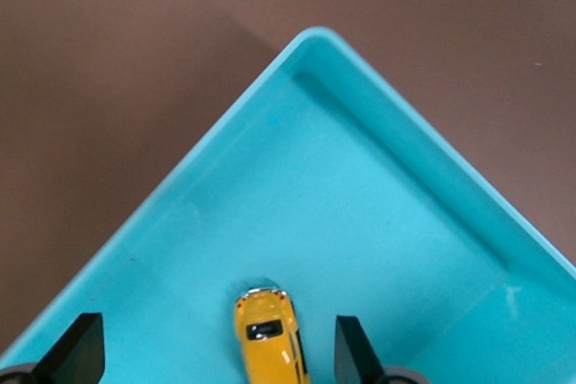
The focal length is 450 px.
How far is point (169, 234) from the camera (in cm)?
34.6
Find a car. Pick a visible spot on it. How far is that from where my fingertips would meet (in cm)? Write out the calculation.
Where the fingertips would meet: pixel (222, 330), depth ≈ 16.4 cm
Car: pixel (272, 353), depth ≈ 30.1 cm
Ahead = object depth - fingertip depth = 30.1 - 16.4 = 13.7 cm
Right of the fingertips ≈ 2.5 cm
Down from the fingertips ≈ 6.6 cm
Total distance = √(ahead² + right² + down²) = √(13.7² + 2.5² + 6.6²) = 15.4 cm
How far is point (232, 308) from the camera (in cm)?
35.0
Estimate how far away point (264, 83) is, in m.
0.236
